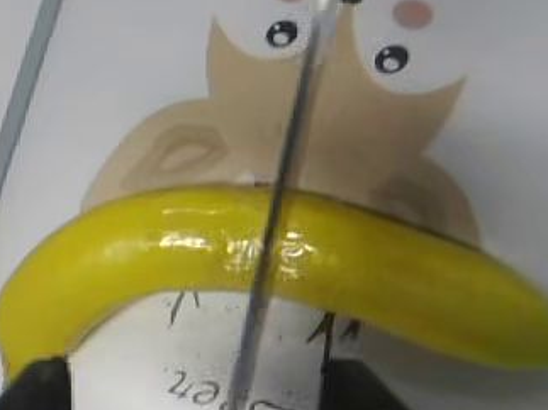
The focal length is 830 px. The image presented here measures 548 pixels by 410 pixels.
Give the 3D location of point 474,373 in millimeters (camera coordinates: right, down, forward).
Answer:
(62, 53, 275)

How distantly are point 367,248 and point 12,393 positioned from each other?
156 millimetres

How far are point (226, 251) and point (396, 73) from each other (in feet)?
0.288

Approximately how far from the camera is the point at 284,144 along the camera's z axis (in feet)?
0.938

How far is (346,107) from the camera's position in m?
0.286

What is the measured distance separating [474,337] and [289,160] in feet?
0.271

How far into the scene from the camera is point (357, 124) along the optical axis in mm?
286

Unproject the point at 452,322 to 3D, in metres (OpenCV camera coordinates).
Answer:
(0.050, 0.034, 0.247)

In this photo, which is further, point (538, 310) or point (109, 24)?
point (109, 24)

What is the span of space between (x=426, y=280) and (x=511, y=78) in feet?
0.266

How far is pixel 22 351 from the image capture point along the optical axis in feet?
0.868

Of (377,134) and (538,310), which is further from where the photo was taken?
(377,134)

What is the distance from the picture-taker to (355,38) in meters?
0.289

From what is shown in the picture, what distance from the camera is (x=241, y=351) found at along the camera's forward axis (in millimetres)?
279

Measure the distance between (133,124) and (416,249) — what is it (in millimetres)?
108

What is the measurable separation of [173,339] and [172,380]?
0.53 inches

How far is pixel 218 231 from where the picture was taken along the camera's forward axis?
250 millimetres

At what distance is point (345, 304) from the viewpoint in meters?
0.251

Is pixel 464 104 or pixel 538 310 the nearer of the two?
pixel 538 310

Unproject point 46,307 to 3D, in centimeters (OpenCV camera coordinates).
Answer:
(-7.2, 3.3, 25.8)

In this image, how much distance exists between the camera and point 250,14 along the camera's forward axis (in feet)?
0.958
